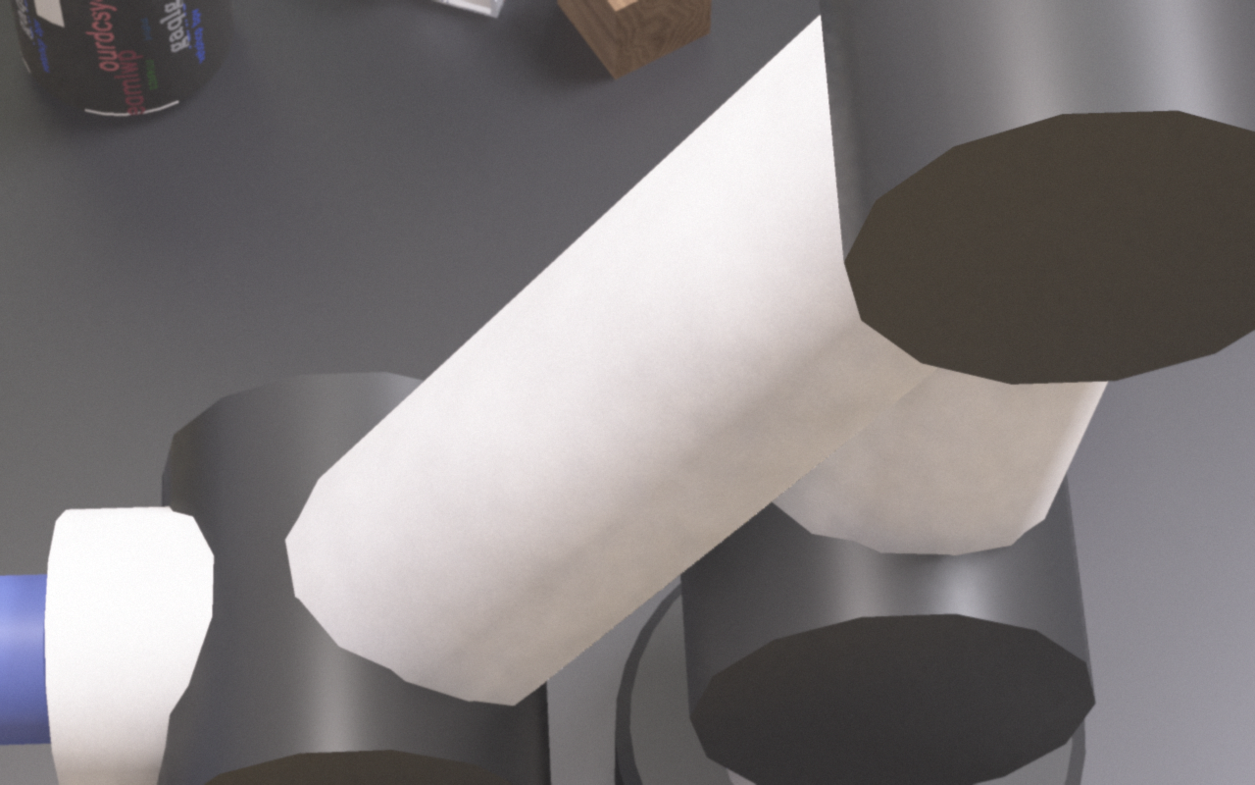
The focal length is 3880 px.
### Need depth of the spot at (419, 368) from the camera. I need it in mm. Number only.
1119

### Report the depth value at the spot at (1027, 469). I need it in mm. Number only.
851

### What is the depth value of the spot at (707, 28) (mm)? Number only.
1180

### What's the depth to the spot at (1229, 168) (mm)? Number only.
723

### In this picture, how far from the camera is the spot at (233, 223) (mm)? Number only.
1145

### please estimate depth for the spot at (495, 498)
I need it in mm. Number only.
858

### What's the z-distance of the spot at (538, 107) from the camera (mm)? Number only.
1168

